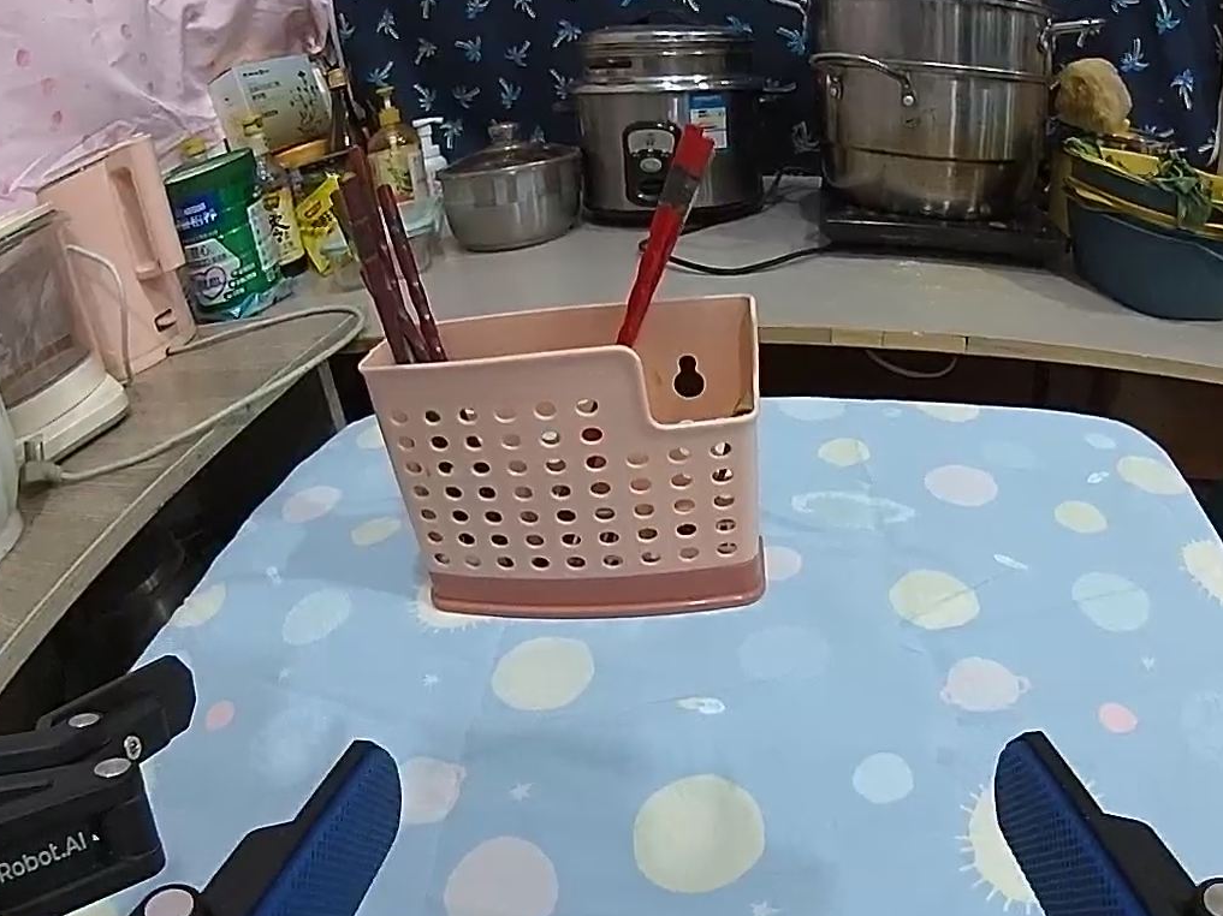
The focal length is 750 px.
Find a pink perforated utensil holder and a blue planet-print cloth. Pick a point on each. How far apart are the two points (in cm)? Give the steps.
Pink perforated utensil holder: pixel (576, 486), depth ≈ 34.4 cm
Blue planet-print cloth: pixel (817, 697), depth ≈ 33.2 cm
Difference in the image plane ≈ 14.7 cm
Depth difference = 34.4 − 33.2 = 1.2 cm
Distance = √(difference in the image plane² + depth difference²) = √(14.7² + 1.2²) = 14.7 cm
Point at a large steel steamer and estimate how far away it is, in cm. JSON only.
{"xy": [928, 70], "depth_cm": 61.0}
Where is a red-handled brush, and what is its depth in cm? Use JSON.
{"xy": [659, 239], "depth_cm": 31.4}
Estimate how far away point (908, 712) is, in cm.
32.1
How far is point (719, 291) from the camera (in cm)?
67.9
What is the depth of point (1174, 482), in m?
0.452
